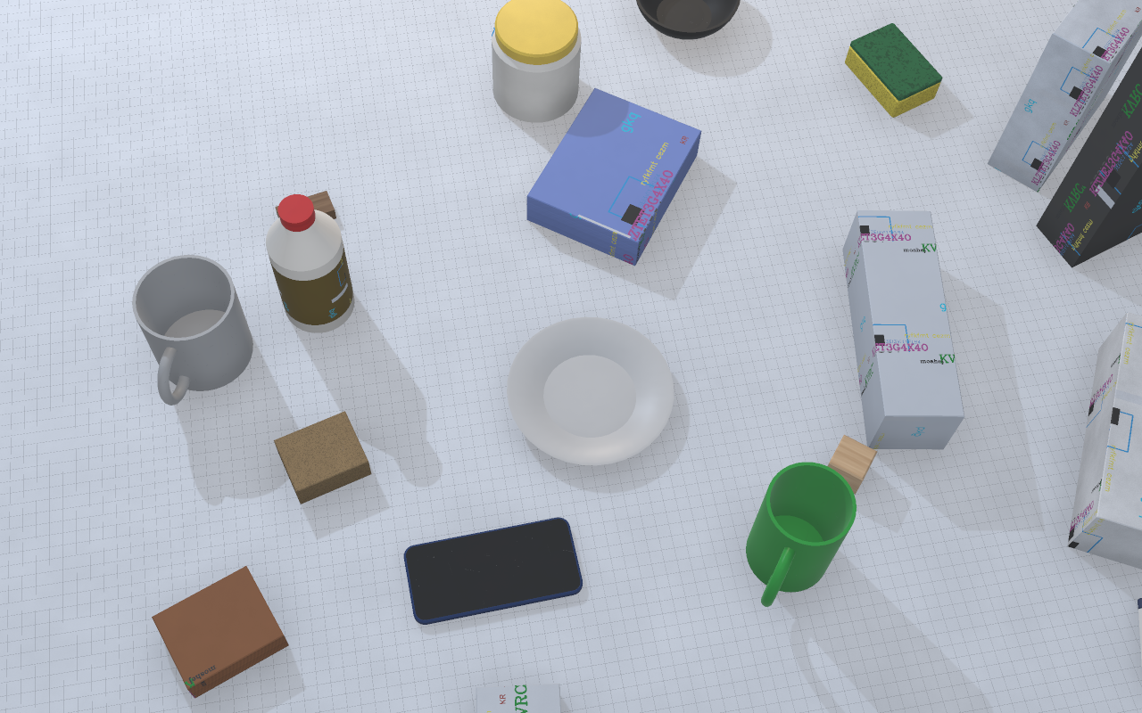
<question>Depth reading at the box located at (323, 457)?
A) 1.87m
B) 1.17m
C) 2.97m</question>
<answer>B</answer>
<question>Distance between the box located at (323, 457) and pixel (1133, 96) please
A) 4.03m
B) 0.76m
C) 1.33m
D) 2.31m</question>
<answer>B</answer>
<question>What is the depth value of the phone located at (492, 570)?
A) 2.44m
B) 1.15m</question>
<answer>B</answer>
<question>How far from the camera would you say pixel (326, 430) is?
A) 1.19m
B) 1.94m</question>
<answer>A</answer>
<question>What's the depth of the mug located at (188, 311) in this frame?
A) 1.26m
B) 0.62m</question>
<answer>A</answer>
<question>i need the depth for pixel (192, 108)
A) 13.92m
B) 1.39m
C) 2.99m
D) 6.45m</question>
<answer>B</answer>
